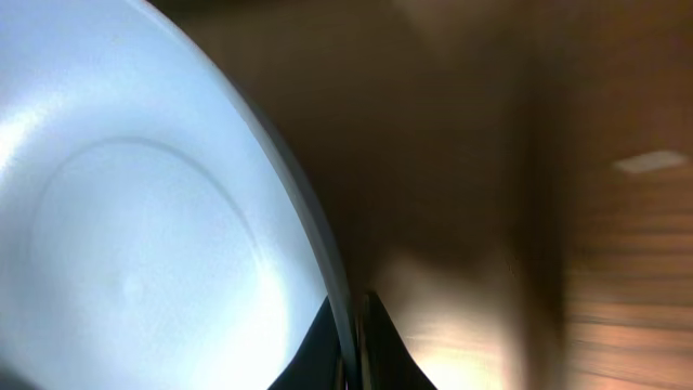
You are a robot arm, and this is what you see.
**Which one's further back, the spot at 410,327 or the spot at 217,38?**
spot at 217,38

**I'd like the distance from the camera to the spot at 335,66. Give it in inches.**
5.0

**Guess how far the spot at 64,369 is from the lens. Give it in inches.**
5.8

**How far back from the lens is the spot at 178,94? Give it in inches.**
4.8

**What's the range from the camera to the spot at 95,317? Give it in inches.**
5.7

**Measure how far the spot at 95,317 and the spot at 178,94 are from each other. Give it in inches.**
3.9

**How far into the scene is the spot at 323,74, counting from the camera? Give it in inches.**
5.1

